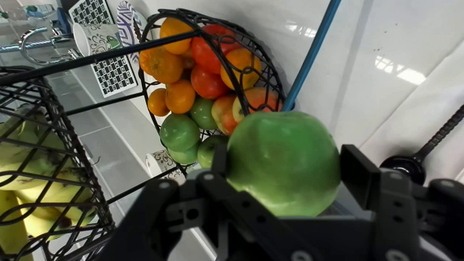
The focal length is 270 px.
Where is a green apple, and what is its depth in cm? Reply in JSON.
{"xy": [179, 131], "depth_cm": 44.1}
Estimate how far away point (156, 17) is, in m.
0.373
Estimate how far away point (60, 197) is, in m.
0.222
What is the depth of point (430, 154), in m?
0.258
